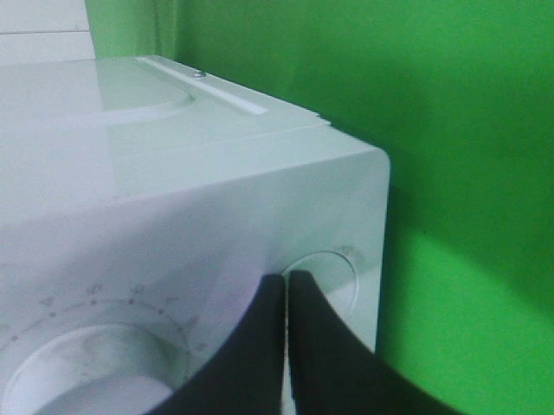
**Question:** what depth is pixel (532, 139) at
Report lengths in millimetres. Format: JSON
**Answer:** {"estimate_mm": 101}

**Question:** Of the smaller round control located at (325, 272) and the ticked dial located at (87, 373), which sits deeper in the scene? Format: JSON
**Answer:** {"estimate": "smaller round control"}

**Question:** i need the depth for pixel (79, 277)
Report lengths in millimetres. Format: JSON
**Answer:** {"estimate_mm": 92}

